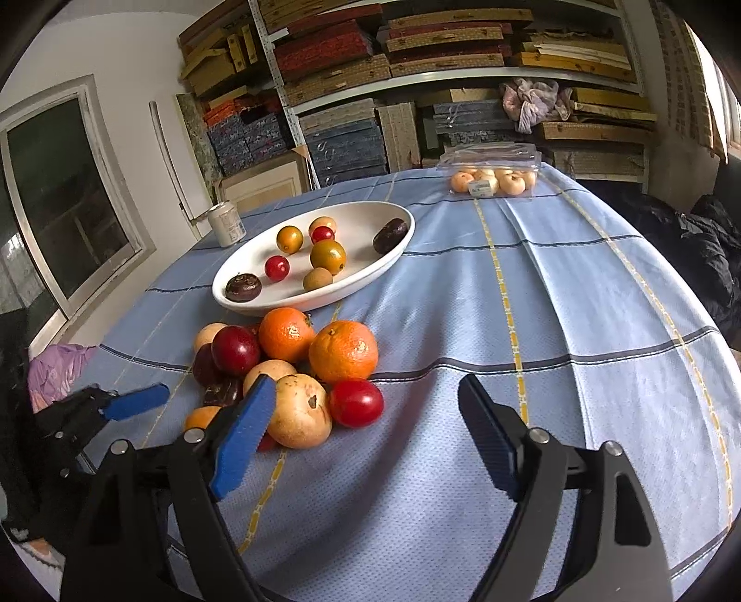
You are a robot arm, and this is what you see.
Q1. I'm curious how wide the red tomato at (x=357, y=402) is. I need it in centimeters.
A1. 3.3

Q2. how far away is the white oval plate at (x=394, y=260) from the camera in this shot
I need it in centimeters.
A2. 27.3

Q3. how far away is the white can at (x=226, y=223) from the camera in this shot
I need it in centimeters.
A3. 50.8

